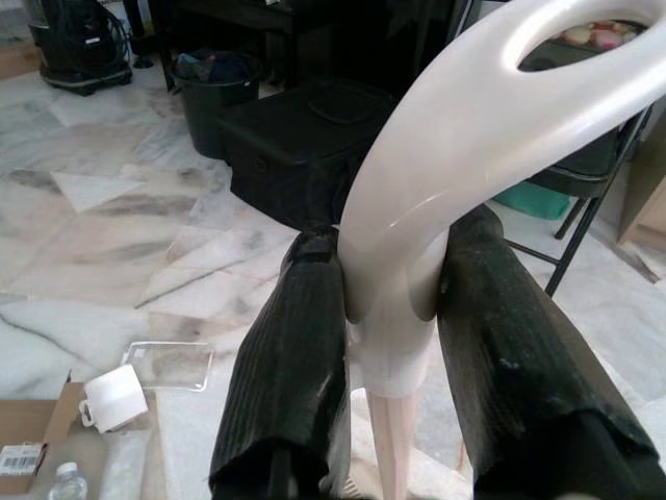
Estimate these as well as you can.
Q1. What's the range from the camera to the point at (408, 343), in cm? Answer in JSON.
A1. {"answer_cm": 9.5}

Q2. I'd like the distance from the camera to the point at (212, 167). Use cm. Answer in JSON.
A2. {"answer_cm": 135.4}

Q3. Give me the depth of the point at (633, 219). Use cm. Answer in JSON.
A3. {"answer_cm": 119.0}

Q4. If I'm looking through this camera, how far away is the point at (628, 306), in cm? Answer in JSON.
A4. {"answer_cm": 105.3}

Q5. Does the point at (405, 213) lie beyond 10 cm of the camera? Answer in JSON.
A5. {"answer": false}

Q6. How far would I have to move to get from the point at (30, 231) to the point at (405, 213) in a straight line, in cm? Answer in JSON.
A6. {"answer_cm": 130.3}

